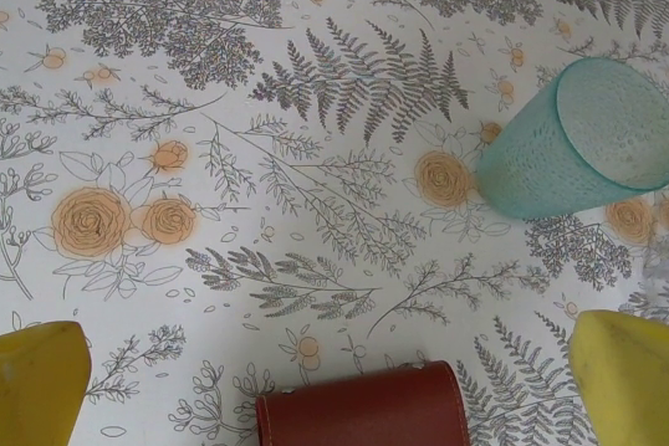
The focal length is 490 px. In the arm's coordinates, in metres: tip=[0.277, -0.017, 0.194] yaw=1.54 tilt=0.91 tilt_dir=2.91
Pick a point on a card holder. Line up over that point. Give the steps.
Card holder: at (364, 411)
Going straight down, the gripper lands at: (244, 370)
Error right in the image ≈ 0.058 m
Error up in the image ≈ -0.019 m
Image right, in the arm's axes = (cos(yaw), sin(yaw)) = (cos(1.54), sin(1.54)) = (0.031, 1.000)
Image up, in the arm's axes = (-sin(yaw), cos(yaw)) = (-1.000, 0.031)
Move = error right * image right + error up * image up = 0.058 * (0.031, 1.000) + (-0.019) * (-1.000, 0.031) = (0.021, 0.057) m
New position = tip + move = (0.277, -0.017) + (0.021, 0.057) = (0.298, 0.040) m
Distance to move = sqrt(0.021^2 + 0.057^2) = 0.061 m
Already lined up (within 0.02 m)? 0.061 >= 0.02, so no
